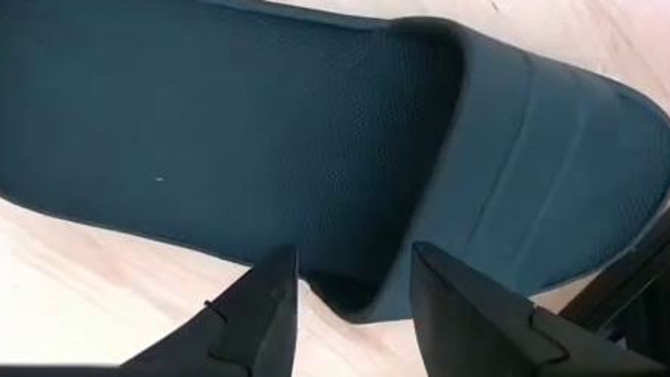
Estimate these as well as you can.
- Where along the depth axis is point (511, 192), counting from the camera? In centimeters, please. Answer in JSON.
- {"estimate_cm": 15.1}
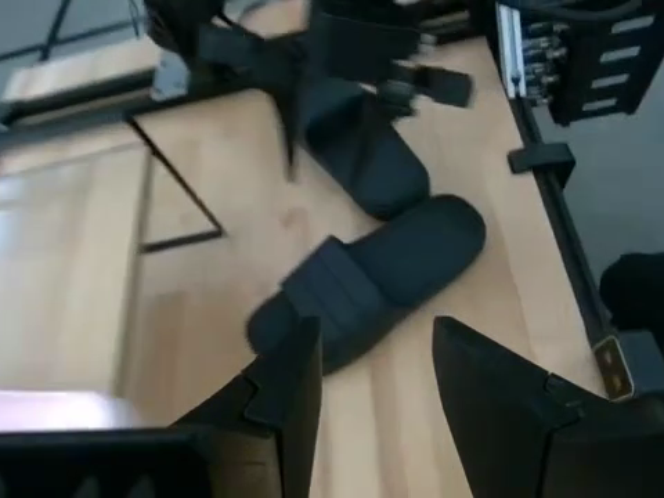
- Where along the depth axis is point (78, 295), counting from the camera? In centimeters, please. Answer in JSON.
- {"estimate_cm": 32.1}
